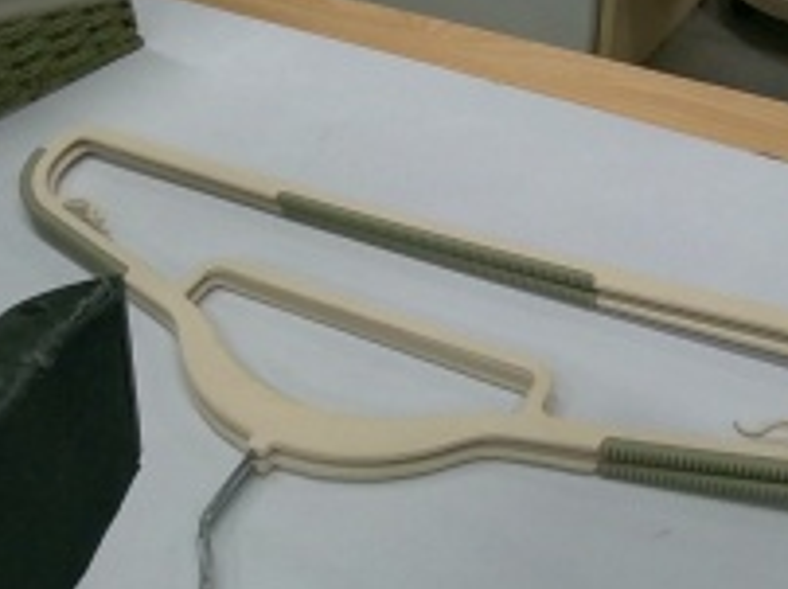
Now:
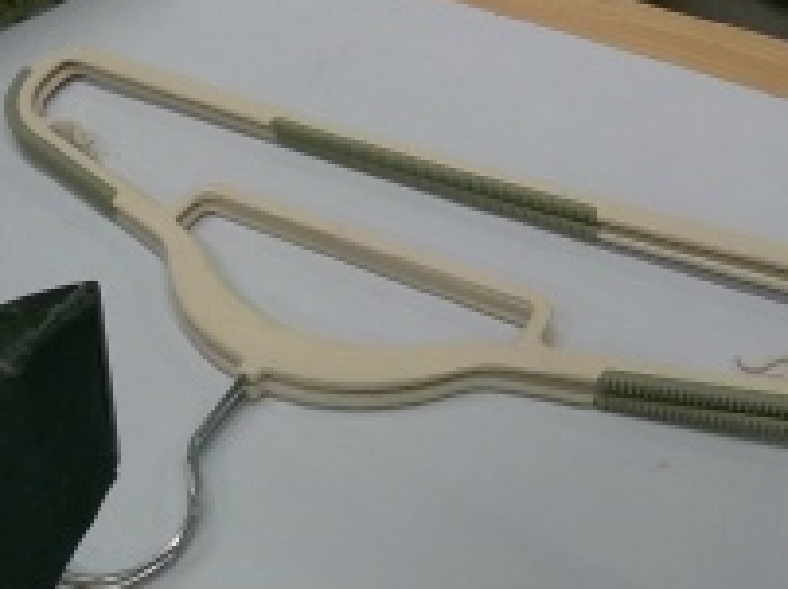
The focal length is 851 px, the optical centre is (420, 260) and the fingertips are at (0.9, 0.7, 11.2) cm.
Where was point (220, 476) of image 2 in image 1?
[231, 552]
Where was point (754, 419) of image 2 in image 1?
[754, 484]
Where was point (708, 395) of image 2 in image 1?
[707, 461]
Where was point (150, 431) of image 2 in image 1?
[162, 509]
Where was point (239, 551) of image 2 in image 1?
out of view
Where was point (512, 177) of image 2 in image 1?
[514, 247]
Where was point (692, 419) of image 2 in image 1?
[693, 485]
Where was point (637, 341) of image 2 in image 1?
[638, 408]
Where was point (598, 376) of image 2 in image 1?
[600, 444]
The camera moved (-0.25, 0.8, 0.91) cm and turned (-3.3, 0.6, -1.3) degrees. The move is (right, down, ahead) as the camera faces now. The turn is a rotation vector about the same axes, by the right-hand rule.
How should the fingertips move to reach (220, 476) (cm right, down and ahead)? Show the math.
Match in image 1: (231, 552)
Lens distortion: small
Without the rotation = (231, 552) rotated by (3.3, -0.6, 1.3) degrees = (219, 494)
Parallax in y = 494 - 476 = 18 px
Pixels from centre = 494 - 260 = 234 px
Depth = (focal length × move down - pixels from centre × move ahead) / parallax = (851 × 0.8 - 234 × 0.91) / 18 = (680.8 - 212.94) / 18 = 467.86 / 18 = 26.0 cm
Right of the camera = (x - centre x) × depth / focal length = (220 - 420) × 26.0 / 851 = -6.1 cm
Down from the camera = (y - centre y) × depth / focal length = (476 - 260) × 26.0 / 851 = 6.6 cm
Offset = (right, down, depth) - fingertips = (-6.1, 6.6, 26.0) - (0.9, 0.7, 11.2) = (-7.0, 5.9, 14.8) cm
Would the fingertips close on that exact spot? no
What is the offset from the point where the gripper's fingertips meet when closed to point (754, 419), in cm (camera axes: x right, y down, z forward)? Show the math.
Match in image 1: (754, 484)
Lens distortion: small
Without the rotation = (754, 484) rotated by (3.3, -0.6, 1.3) degrees = (735, 439)
Parallax in y = 439 - 419 = 20 px
Pixels from centre = 439 - 260 = 179 px
Depth = (focal length × move down - pixels from centre × move ahead) / parallax = (851 × 0.8 - 179 × 0.91) / 20 = (680.8 - 162.89) / 20 = 517.91 / 20 = 25.9 cm
Right of the camera = (x - centre x) × depth / focal length = (754 - 420) × 25.9 / 851 = 10.2 cm
Down from the camera = (y - centre y) × depth / focal length = (419 - 260) × 25.9 / 851 = 4.8 cm
Offset = (right, down, depth) - fingertips = (10.2, 4.8, 25.9) - (0.9, 0.7, 11.2) = (9.3, 4.1, 14.7) cm
Would the fingertips close on that exact spot? no
